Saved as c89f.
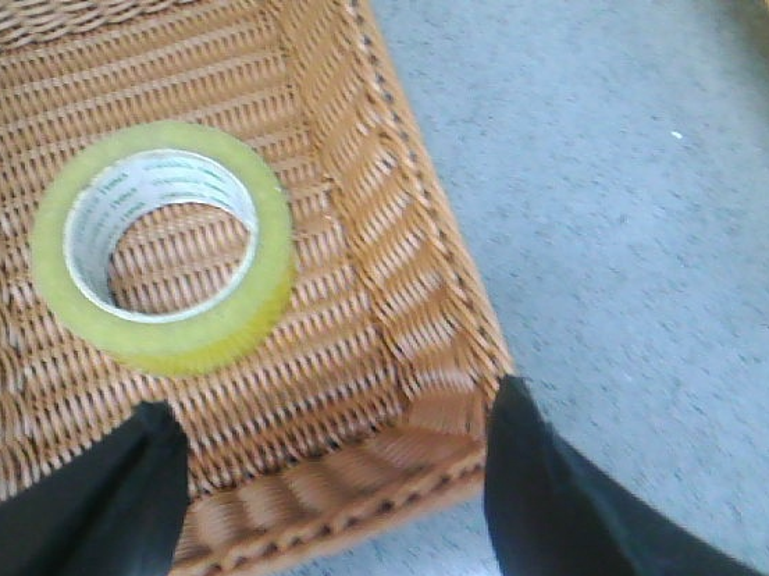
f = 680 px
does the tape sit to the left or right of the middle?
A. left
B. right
A
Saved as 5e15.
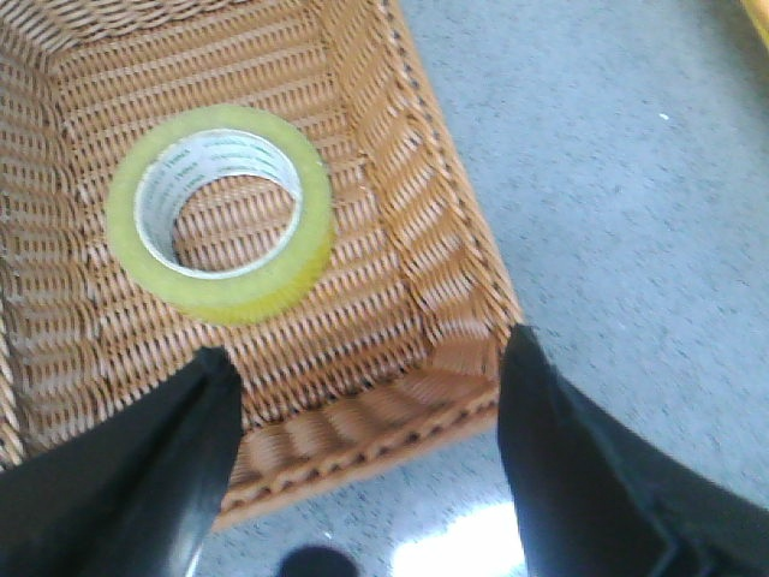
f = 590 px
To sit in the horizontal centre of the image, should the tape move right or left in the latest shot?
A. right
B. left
A
